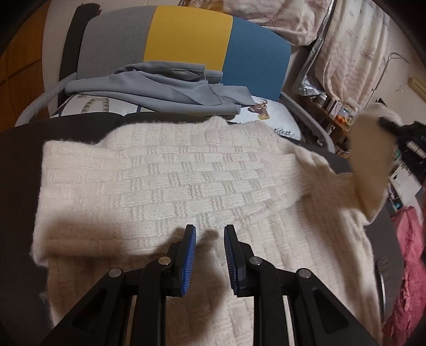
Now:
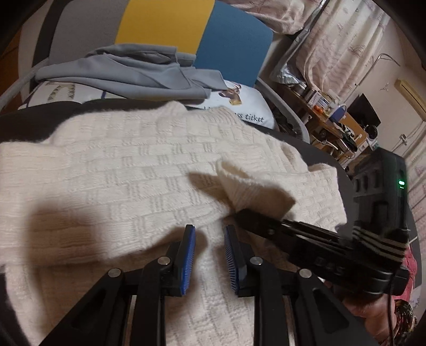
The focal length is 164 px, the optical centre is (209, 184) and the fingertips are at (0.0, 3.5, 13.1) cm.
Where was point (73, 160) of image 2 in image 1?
[133, 163]
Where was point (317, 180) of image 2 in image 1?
[344, 187]
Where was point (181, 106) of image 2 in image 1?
[223, 120]
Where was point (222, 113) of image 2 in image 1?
[259, 127]
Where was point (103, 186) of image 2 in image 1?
[166, 186]
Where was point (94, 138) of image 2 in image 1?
[150, 145]
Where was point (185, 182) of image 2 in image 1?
[238, 185]
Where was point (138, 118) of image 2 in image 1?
[187, 130]
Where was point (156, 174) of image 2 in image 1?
[214, 178]
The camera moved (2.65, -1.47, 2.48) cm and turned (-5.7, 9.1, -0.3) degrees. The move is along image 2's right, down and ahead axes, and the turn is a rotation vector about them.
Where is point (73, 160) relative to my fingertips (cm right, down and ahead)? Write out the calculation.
In image 1: (133, 163)
Lens distortion: too large to triangulate
Depth by eye ≈ 11.5 cm
Right of the camera ≈ -13.1 cm
Down from the camera ≈ -2.3 cm
Offset = (right, down, depth) - fingertips = (-13.1, -2.3, 11.5) - (0.0, 3.5, 13.1) = (-13.1, -5.8, -1.6) cm
Is that point where the fingertips would close? no
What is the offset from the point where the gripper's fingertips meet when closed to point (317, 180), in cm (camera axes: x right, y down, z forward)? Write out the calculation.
In image 1: (344, 187)
Lens distortion: too large to triangulate
Depth by eye ≈ 26.0 cm
Right of the camera ≈ 20.2 cm
Down from the camera ≈ -0.8 cm
Offset = (right, down, depth) - fingertips = (20.2, -0.8, 26.0) - (0.0, 3.5, 13.1) = (20.2, -4.3, 12.9) cm
Is that point where the fingertips would close? no
